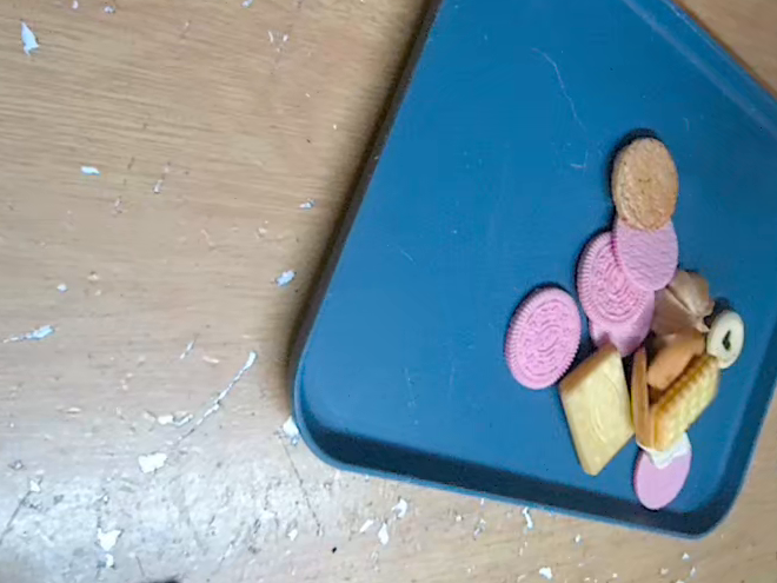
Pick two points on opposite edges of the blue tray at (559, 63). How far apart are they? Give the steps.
Physical size: about 22.7 cm
Edges: (487, 496), (678, 8)
Size in pixels = sqrt((678 - 487)^2 + (496 - 8)^2) = 524 px
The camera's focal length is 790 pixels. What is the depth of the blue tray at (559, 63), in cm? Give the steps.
Depth = focal length * physical size / size in pixels = 790 * 22.7 / 524 = 34.2 cm
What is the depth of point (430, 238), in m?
0.313
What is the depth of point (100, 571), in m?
0.257
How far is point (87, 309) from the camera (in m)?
0.242
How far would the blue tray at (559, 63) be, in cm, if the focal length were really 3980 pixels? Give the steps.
Depth = focal length * physical size / size in pixels = 3980 * 22.7 / 524 = 172.4 cm
